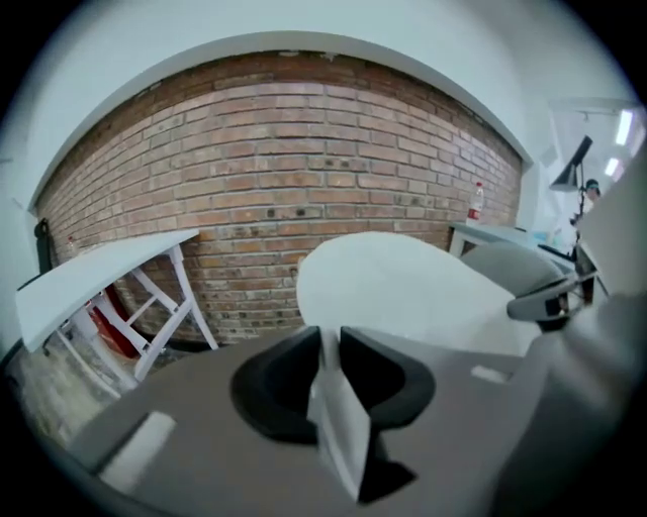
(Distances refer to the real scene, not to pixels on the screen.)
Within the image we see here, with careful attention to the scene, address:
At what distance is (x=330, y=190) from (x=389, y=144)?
319mm

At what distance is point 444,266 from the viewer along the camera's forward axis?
0.170 meters

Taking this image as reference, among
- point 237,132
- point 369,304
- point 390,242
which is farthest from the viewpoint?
point 237,132

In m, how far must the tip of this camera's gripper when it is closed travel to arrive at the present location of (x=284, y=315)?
0.679

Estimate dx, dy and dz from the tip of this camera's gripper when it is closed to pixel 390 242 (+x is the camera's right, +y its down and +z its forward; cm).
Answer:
(7.0, -6.7, 6.3)

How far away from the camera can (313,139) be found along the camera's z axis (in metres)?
0.467

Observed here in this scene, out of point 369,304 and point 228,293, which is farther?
point 228,293

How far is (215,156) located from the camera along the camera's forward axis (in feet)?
1.382

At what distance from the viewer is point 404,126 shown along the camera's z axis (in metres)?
0.489

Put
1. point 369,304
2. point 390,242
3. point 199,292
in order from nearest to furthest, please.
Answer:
point 369,304, point 390,242, point 199,292

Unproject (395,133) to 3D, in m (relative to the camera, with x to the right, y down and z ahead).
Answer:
(0.289, -0.495, 0.498)

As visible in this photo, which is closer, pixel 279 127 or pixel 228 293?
pixel 279 127

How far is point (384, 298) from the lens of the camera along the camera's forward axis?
0.495 feet

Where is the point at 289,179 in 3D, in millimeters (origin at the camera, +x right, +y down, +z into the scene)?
(-127, -266, 503)

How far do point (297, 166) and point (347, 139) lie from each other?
0.692ft

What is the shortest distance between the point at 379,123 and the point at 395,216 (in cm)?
39.4

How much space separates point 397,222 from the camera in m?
0.637

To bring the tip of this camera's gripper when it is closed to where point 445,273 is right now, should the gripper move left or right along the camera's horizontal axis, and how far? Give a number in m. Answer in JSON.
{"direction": "right", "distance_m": 0.147}

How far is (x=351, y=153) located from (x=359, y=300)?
55.6 centimetres

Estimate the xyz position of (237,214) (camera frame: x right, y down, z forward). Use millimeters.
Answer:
(-327, -146, 510)

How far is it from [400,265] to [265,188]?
1.690 ft

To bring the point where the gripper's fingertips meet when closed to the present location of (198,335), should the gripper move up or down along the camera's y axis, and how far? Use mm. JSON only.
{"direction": "down", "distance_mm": 422}

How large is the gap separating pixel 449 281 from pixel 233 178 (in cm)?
65.1

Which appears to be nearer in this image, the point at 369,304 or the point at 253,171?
the point at 369,304

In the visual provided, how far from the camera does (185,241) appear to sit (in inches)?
19.63

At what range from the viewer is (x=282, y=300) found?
672 mm

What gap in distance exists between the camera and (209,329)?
2.192 ft
